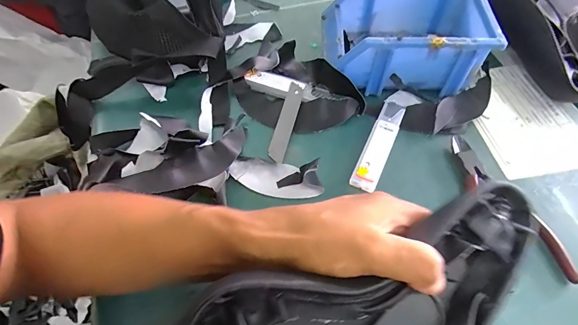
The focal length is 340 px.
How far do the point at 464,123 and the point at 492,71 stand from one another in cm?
10.5

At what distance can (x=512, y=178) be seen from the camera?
351 mm

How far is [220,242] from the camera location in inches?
8.47

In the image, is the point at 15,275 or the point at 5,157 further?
the point at 5,157

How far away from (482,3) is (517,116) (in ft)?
0.44

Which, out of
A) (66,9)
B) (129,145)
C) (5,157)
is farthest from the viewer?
(66,9)

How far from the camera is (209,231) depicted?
218 millimetres

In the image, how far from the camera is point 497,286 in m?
0.20

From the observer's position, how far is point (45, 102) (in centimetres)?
78.1

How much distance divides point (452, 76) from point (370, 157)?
0.14m

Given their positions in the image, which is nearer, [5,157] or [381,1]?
[381,1]

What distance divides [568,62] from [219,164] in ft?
1.30

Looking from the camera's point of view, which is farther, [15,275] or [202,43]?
[202,43]

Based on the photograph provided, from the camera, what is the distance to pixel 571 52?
38.8 centimetres

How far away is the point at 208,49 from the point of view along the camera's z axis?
382 mm

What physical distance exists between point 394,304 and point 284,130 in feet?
0.73

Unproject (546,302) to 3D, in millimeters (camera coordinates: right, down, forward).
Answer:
(215, 117, 288)

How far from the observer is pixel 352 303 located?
0.19 meters

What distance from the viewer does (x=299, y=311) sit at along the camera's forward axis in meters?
0.19

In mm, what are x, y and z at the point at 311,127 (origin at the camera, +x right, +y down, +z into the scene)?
(25, -39, 381)

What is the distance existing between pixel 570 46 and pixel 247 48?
0.38 m

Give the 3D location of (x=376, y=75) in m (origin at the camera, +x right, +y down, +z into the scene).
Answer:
(0.097, -0.097, 0.384)

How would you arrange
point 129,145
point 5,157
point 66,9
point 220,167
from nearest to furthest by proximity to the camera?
point 220,167 → point 129,145 → point 5,157 → point 66,9
